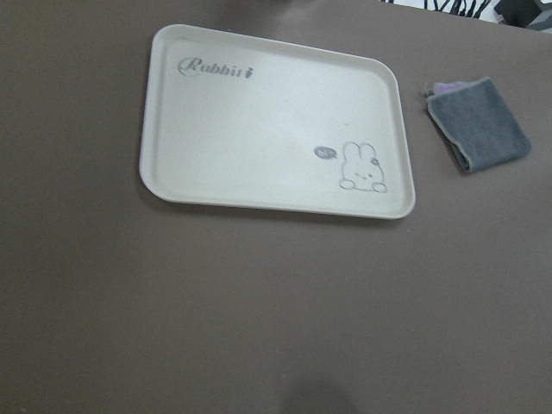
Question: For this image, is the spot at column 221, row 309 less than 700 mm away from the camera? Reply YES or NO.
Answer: YES

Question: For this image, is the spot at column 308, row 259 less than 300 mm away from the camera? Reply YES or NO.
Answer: NO

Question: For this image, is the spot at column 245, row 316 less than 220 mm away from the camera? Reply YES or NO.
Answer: NO

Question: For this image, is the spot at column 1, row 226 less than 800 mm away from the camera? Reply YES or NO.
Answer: YES

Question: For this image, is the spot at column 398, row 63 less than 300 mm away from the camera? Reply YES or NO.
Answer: NO

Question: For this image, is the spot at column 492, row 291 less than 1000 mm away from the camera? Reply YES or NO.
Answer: YES

